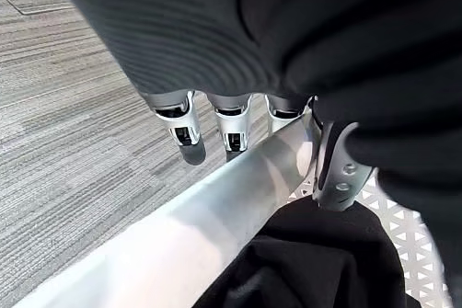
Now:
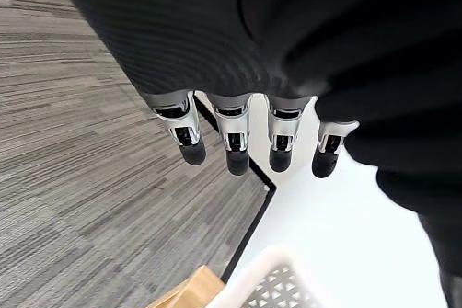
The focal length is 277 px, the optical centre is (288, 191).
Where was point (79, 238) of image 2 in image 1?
[153, 175]
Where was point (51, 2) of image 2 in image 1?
out of view
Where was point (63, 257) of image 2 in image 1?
[140, 191]
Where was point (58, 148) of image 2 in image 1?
[128, 91]
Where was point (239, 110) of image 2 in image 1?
on the gripper
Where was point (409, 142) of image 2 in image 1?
on the gripper
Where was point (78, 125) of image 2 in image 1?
hidden
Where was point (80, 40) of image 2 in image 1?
out of view
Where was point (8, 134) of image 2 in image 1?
[83, 77]
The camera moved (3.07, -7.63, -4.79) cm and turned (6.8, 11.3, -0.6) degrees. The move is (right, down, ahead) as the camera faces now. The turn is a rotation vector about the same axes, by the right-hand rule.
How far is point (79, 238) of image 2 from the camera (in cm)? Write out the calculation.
Match in image 1: (153, 175)
Lens distortion: small
Without the rotation = (153, 175) rotated by (-6.8, -11.3, 0.6) degrees = (77, 206)
Shift in y = 206 - 238 = -32 px
Pixels from centre = 206 - 191 = 15 px
Depth = (focal length · move down - pixels from centre · move ahead) / shift = (277 · (-7.63) - 15 · (-4.79)) / (-32) = (-2113.51 - (-71.85)) / (-32) = -2041.66 / (-32) = 63.8 cm
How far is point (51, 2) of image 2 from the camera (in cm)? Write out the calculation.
Match in image 1: out of view, so can't triangulate
Depth by eye ≈ 92.7 cm
